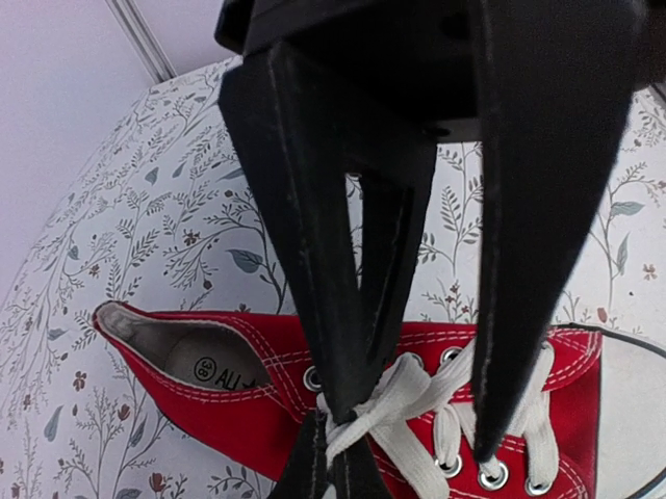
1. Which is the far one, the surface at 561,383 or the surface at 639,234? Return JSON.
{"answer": "surface at 639,234"}
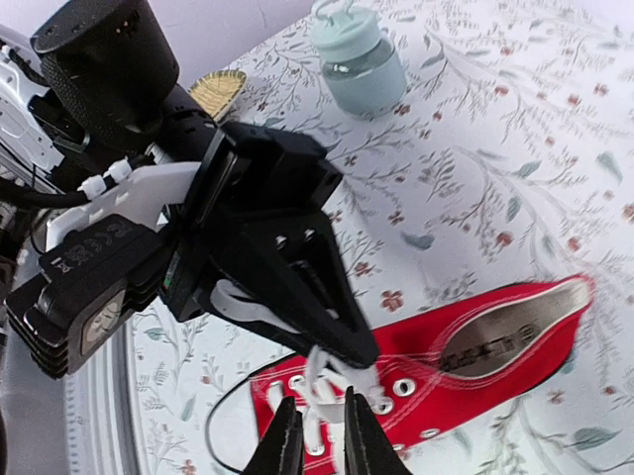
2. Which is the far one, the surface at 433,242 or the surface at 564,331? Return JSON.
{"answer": "surface at 433,242"}
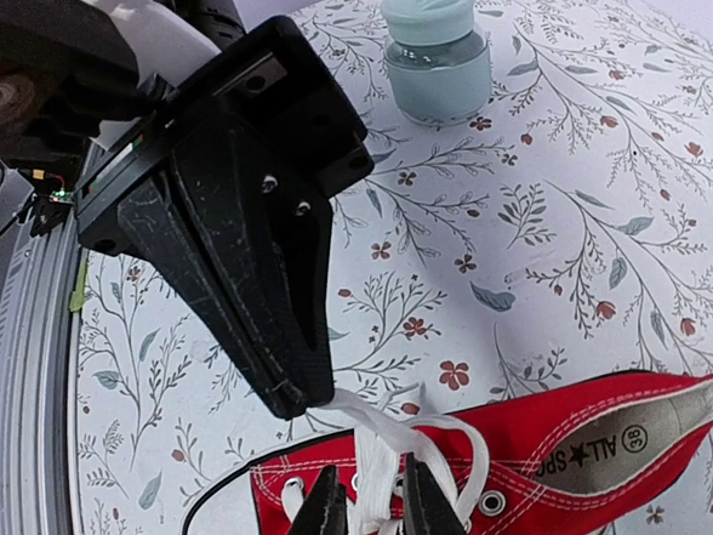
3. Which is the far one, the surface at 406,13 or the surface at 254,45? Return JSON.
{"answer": "surface at 406,13"}
